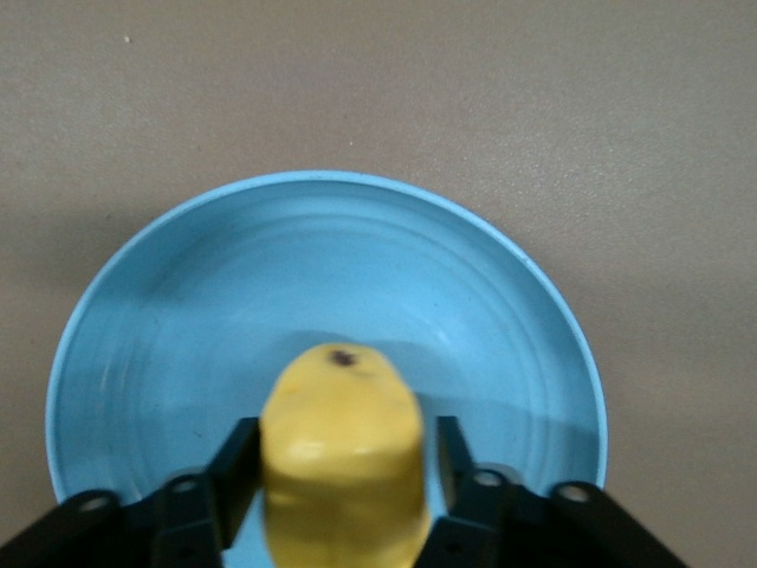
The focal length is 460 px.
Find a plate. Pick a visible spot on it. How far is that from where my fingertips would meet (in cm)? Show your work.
Where the fingertips would meet: at (351, 452), depth ≈ 16.4 cm
Plate: at (269, 266), depth ≈ 16.4 cm
Forward = object depth − fingertip depth = 16.4 − 16.4 = 0.0 cm
Right of the fingertips ≈ -2.9 cm
Down from the fingertips ≈ -6.7 cm
Total distance = √(forward² + right² + down²) = √(0.0² + (-2.9)² + (-6.7)²) = 7.3 cm
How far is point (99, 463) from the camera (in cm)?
17.1
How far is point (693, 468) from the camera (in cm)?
17.5
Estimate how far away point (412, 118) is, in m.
0.163
